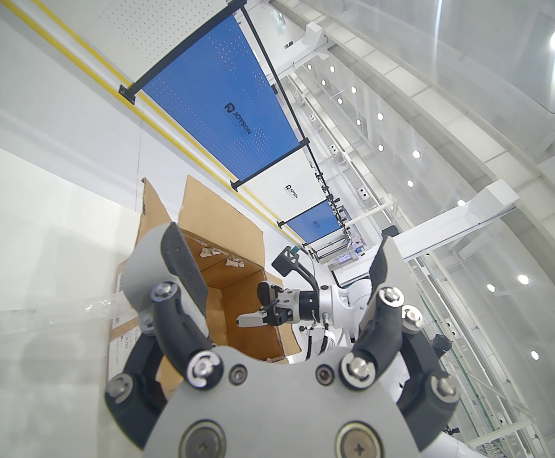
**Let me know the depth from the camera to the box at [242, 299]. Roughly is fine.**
Around 0.6 m.

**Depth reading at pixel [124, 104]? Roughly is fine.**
Approximately 1.5 m.

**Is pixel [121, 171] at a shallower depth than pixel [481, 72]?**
Yes.

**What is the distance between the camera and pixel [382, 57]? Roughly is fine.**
It's roughly 8.1 m from the lens.

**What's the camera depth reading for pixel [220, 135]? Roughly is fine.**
Approximately 2.2 m.

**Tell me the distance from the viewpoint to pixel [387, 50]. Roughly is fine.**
It's 7.9 m away.

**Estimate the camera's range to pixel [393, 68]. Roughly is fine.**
7.8 m, roughly.

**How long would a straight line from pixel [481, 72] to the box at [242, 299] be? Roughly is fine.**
That's roughly 9.2 m.

